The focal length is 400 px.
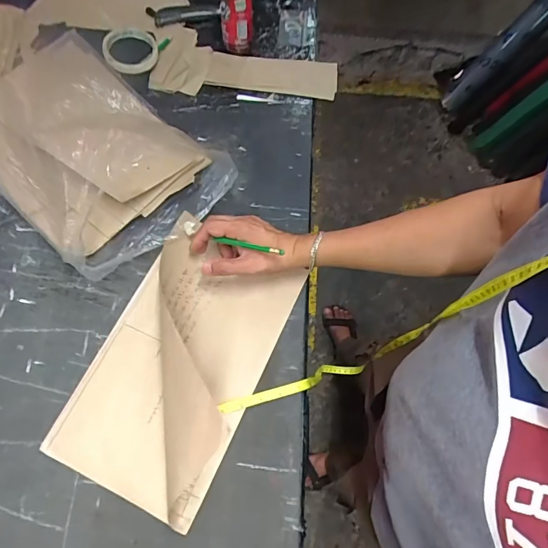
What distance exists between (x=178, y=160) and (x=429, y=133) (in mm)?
1631

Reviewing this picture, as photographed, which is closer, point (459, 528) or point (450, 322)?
point (459, 528)

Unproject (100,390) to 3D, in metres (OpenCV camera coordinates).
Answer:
(-0.223, 0.149, 0.511)

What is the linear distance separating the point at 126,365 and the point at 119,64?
54.8 centimetres

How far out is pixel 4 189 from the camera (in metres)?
0.614

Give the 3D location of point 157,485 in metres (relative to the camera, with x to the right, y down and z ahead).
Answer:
(-0.139, 0.253, 0.477)

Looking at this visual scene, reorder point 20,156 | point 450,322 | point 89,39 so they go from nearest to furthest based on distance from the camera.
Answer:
1. point 450,322
2. point 20,156
3. point 89,39

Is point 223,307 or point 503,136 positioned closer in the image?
point 223,307

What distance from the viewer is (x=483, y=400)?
31.5 cm

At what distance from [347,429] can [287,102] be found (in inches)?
42.48

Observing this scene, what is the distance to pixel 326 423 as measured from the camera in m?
1.362

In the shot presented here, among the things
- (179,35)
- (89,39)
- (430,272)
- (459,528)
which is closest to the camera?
(459,528)

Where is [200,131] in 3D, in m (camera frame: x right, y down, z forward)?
(-0.123, -0.238, 0.675)

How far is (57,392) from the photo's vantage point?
0.514 metres

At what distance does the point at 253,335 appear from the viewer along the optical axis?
0.546 metres

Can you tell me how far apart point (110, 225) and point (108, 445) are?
290mm

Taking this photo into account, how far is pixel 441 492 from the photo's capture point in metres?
0.325

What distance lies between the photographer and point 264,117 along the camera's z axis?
697 millimetres

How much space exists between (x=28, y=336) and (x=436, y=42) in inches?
81.10

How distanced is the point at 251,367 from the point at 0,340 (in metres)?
0.343

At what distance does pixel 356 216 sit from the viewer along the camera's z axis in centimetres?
164.7

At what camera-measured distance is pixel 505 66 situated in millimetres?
1701

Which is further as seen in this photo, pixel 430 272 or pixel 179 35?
pixel 179 35
